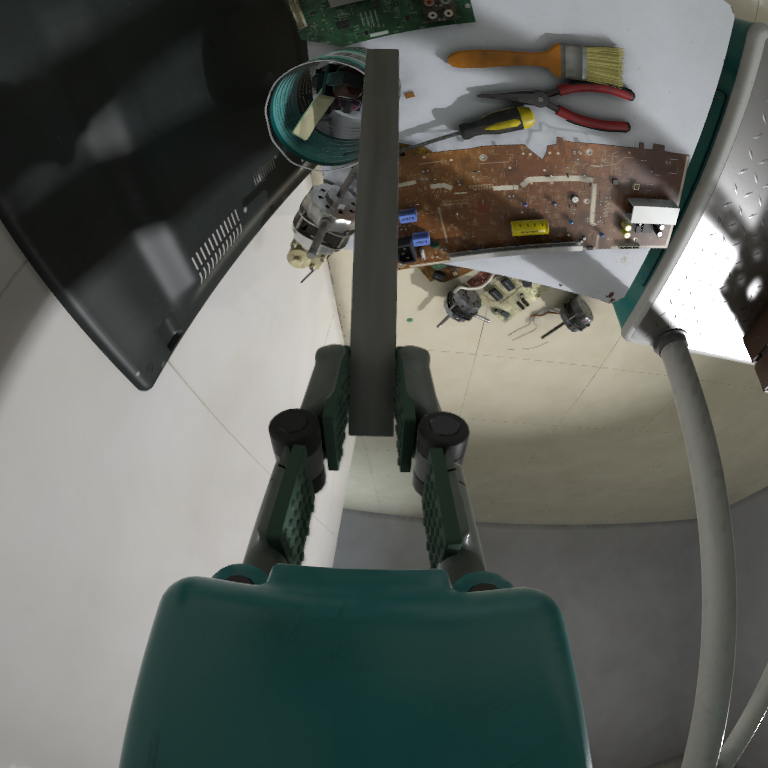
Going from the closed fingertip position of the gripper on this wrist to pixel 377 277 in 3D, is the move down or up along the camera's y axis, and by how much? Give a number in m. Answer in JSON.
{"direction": "up", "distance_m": 0.046}

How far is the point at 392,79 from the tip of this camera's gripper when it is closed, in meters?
0.159

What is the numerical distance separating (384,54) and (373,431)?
0.197m

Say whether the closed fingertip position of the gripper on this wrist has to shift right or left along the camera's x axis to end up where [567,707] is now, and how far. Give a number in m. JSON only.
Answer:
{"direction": "right", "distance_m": 0.031}

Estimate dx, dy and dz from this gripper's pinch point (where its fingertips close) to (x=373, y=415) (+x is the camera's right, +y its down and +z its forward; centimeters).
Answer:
(0.0, 0.9, 0.5)

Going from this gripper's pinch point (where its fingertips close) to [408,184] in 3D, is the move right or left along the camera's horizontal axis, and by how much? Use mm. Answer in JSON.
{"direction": "right", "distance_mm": 31}

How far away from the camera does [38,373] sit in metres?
0.167

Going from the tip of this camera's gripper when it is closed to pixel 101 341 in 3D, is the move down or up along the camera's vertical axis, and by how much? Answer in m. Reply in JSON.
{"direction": "up", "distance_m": 0.036}

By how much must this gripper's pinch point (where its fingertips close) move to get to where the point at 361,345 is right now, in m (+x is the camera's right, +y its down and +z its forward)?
(-0.004, -0.018, 0.005)

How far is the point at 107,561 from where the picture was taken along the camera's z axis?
0.738ft

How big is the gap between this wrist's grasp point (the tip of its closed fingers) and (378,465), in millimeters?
1856

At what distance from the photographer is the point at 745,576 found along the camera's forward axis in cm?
175.0

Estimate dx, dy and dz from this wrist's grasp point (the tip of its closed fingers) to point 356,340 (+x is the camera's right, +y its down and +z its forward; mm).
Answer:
(-6, -20, 5)

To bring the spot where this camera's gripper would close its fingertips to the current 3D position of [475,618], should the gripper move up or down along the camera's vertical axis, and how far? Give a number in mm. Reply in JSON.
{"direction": "down", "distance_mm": 32}

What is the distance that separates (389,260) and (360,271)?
0.013 meters

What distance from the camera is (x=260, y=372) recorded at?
0.533 m

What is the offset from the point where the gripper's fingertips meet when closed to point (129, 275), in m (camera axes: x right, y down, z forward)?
(-0.192, -0.087, 0.090)

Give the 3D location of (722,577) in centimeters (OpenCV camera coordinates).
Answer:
(45.0, 25.7, 28.6)

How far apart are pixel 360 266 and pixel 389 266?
0.012 metres

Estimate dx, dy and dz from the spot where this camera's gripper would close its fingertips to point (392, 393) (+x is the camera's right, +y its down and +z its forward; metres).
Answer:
(0.008, 0.000, 0.005)
